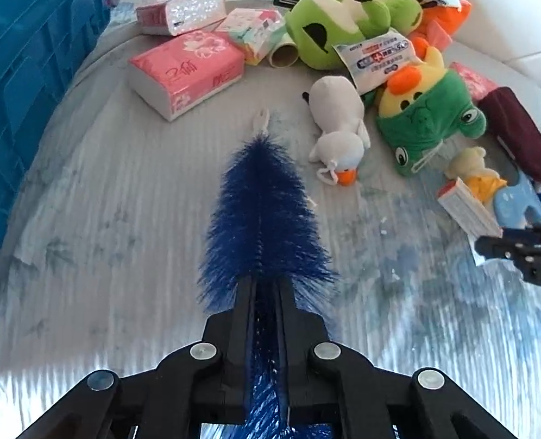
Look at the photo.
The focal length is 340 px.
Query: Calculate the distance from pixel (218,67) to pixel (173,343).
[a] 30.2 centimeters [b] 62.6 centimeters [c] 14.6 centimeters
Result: a
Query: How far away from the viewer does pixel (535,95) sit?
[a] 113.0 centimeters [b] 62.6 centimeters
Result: b
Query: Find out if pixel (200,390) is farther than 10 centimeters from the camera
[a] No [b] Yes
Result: a
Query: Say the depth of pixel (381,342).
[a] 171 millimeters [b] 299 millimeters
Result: b
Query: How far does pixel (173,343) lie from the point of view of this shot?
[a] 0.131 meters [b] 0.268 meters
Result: b
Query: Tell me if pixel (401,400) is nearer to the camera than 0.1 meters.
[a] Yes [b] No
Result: a
